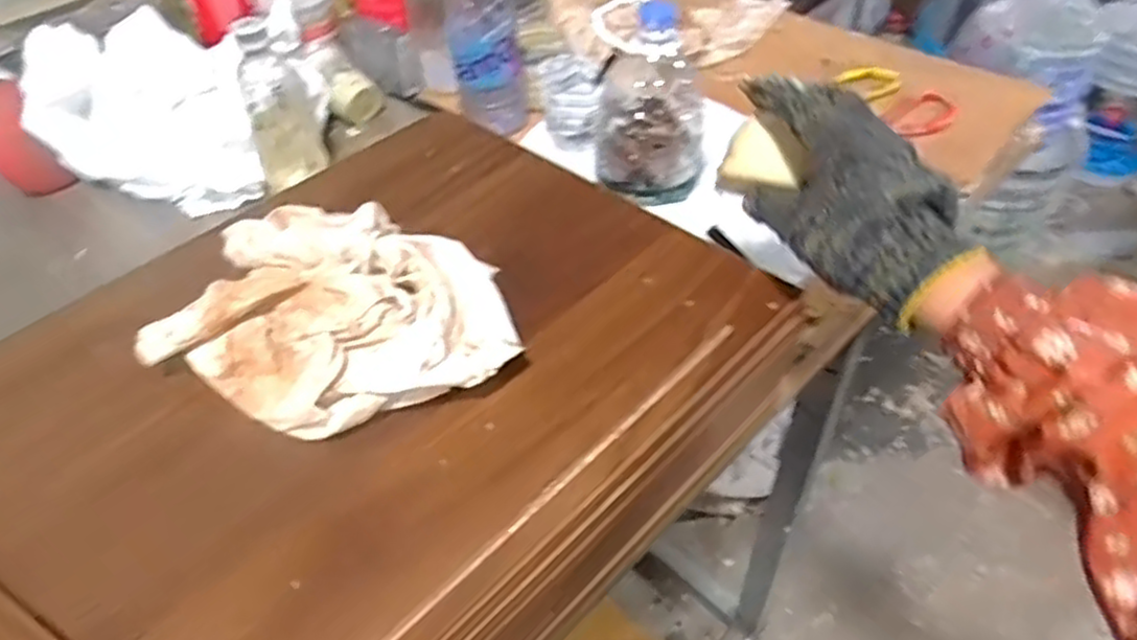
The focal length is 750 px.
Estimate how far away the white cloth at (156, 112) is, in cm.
74.0
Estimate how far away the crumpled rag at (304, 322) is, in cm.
44.4
